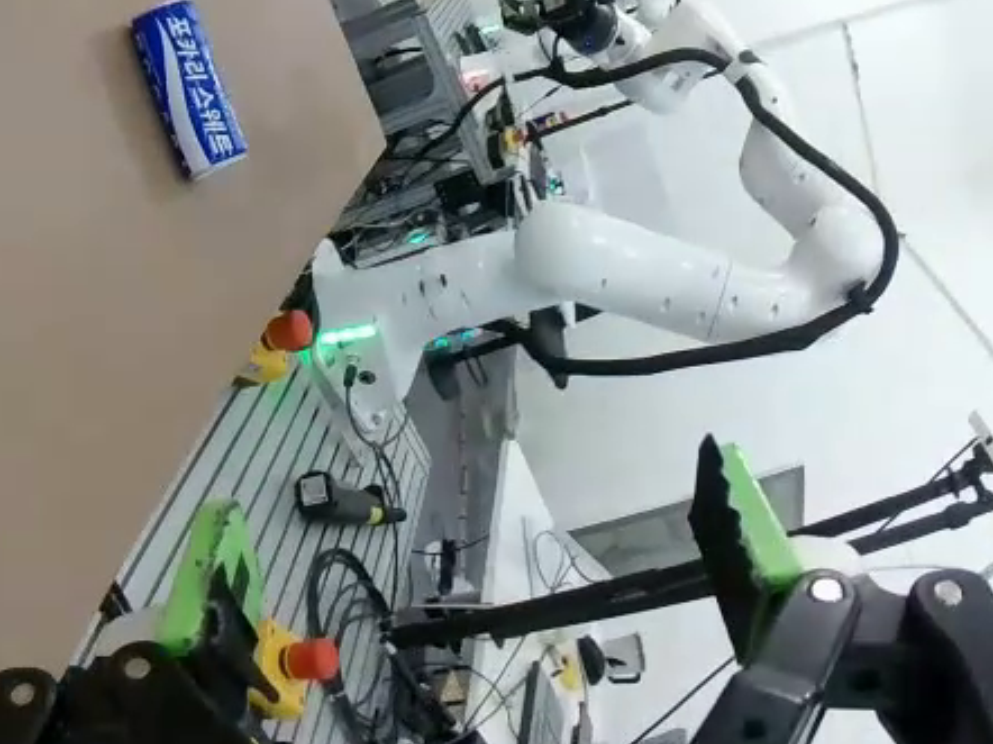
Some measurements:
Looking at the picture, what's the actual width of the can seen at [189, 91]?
Approximately 5.3 cm

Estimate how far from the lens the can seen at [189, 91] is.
Approximately 57.5 cm

